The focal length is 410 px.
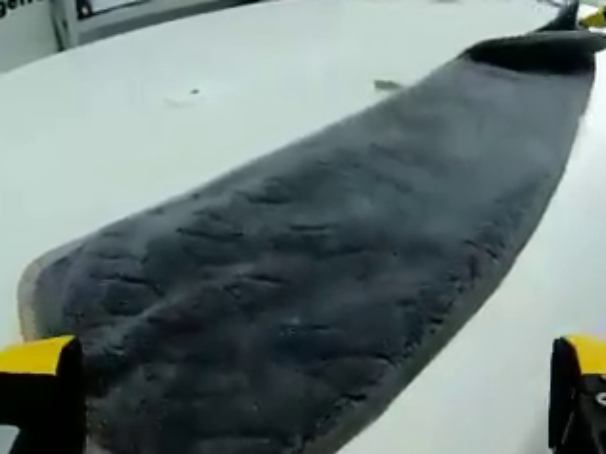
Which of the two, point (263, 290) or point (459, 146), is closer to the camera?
point (263, 290)

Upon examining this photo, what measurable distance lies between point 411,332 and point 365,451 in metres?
0.050

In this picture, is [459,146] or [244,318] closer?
[244,318]

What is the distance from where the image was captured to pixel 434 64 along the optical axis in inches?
18.36

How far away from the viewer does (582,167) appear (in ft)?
0.835

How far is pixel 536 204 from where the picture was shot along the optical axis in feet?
0.698

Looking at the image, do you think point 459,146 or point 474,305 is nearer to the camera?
point 474,305

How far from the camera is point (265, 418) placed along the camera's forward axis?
123 mm

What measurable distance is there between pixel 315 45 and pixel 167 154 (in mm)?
363

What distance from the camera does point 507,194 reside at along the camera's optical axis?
222 millimetres

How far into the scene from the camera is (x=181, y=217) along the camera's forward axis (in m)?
0.216

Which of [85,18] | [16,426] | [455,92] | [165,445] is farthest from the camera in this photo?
[85,18]

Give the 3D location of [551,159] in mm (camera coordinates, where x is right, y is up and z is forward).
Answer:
(178, 43, 250)

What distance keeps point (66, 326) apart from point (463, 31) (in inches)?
29.62

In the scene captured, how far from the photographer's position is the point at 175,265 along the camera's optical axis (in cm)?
18.2

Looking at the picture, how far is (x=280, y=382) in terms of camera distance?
0.442ft

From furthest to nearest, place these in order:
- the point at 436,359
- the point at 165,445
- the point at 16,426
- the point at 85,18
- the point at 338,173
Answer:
the point at 85,18
the point at 338,173
the point at 436,359
the point at 165,445
the point at 16,426

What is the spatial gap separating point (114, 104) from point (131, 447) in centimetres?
39.6

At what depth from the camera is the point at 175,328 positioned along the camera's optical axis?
152 mm

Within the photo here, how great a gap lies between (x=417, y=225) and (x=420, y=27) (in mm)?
607

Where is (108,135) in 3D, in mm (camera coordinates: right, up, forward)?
(-181, 80, 340)

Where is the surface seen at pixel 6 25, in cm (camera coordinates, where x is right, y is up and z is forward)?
(-173.7, 107.2, 166.5)

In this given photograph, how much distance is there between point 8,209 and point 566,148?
1.413 ft
